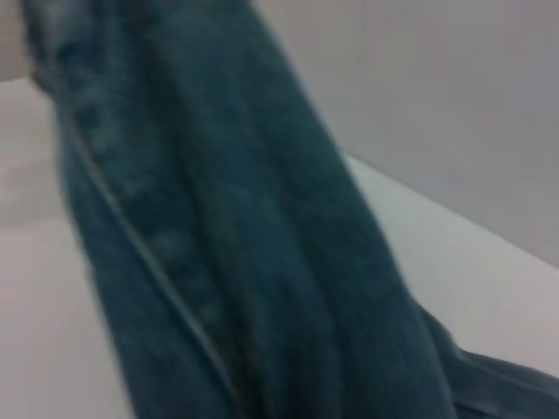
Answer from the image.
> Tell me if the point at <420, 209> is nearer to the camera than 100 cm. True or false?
true
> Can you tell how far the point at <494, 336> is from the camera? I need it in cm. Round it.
29
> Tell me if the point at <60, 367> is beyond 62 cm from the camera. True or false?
false
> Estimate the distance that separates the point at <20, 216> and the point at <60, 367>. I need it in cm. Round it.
16
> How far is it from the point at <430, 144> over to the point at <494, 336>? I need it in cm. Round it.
15
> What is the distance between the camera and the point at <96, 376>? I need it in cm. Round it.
27
